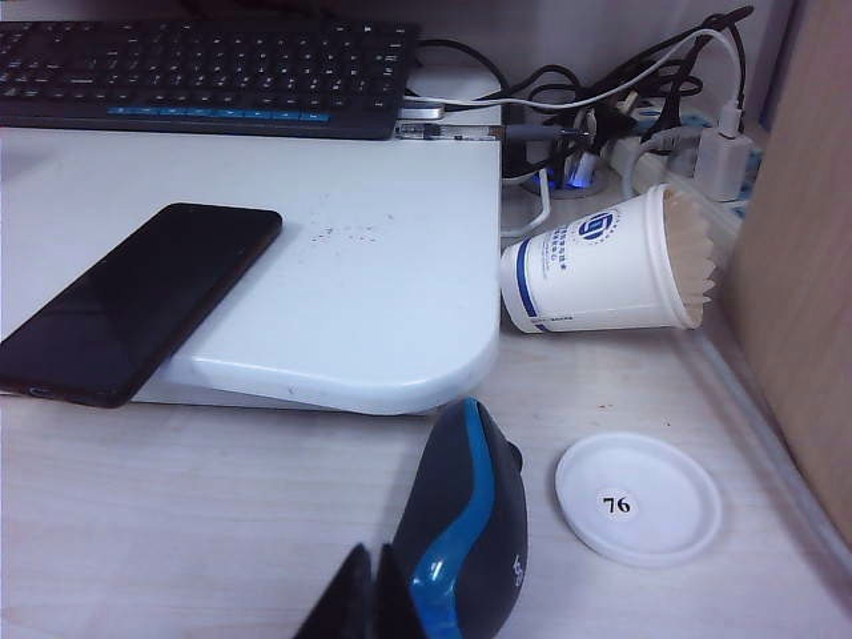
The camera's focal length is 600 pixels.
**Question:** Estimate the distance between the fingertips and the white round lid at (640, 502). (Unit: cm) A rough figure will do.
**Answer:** The separation between the fingertips and the white round lid at (640, 502) measures 21 centimetres.

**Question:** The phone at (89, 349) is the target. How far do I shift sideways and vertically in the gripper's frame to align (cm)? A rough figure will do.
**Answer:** To center the phone at (89, 349) on the tool axis, the gripper moves 14 centimetres left and 7 centimetres down.

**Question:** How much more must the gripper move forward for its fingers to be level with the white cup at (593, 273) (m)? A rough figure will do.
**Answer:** The remaining forward travel before the fingers are even with the white cup at (593, 273) is 0.22 metres.

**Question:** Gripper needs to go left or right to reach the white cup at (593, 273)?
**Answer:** To center on the white cup at (593, 273), the arm must translate right.

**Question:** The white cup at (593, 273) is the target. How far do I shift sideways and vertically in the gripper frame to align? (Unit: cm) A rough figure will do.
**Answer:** The alignment correction needed for the white cup at (593, 273) in gripper coordinates is 9 centimetres right and 6 centimetres down.

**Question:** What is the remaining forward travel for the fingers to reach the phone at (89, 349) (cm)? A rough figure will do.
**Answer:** The along-axis distance from the fingertips to the phone at (89, 349) works out to 15 centimetres.

